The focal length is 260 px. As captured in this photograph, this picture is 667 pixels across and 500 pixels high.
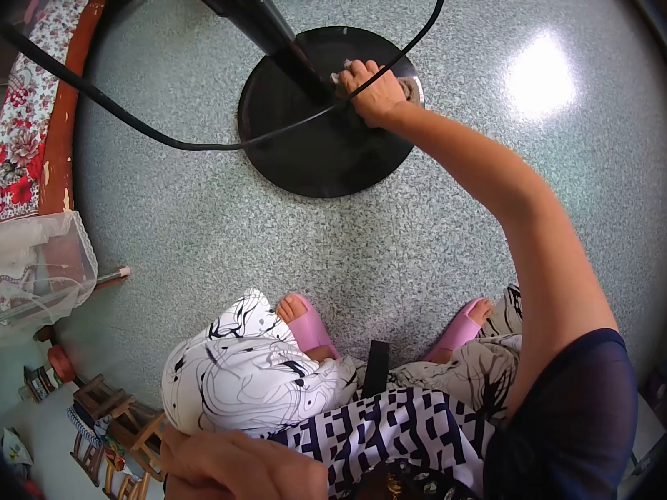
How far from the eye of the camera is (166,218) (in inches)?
23.00

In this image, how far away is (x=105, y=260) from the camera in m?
0.709

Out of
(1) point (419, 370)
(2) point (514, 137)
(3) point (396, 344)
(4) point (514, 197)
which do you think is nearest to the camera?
(4) point (514, 197)

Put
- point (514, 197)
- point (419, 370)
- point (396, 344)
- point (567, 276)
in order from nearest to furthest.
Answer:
point (567, 276)
point (514, 197)
point (419, 370)
point (396, 344)

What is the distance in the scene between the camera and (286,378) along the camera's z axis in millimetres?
232

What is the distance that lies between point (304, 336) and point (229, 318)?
0.250m

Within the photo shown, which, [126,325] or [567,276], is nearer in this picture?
[567,276]

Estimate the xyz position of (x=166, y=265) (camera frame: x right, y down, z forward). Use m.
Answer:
(-0.471, 0.048, 0.616)

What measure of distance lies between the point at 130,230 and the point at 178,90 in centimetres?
46.0

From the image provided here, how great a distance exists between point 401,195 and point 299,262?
0.243 m

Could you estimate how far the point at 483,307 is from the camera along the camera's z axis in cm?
43.5

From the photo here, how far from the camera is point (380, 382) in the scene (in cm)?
33.0

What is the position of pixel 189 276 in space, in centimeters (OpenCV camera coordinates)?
(-38.1, 7.2, 60.2)

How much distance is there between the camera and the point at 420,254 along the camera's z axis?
0.470 metres

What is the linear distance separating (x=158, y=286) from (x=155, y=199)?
26.4 centimetres

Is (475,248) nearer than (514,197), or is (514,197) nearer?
(514,197)

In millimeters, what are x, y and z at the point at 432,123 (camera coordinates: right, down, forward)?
(119, -150, 262)

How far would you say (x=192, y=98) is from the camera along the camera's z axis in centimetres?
50.2

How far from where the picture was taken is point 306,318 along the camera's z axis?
19.95 inches

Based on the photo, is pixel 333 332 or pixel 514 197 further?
pixel 333 332

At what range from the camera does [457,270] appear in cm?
46.4

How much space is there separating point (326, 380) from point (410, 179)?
1.189 feet

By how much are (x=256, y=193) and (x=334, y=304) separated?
11.17 inches
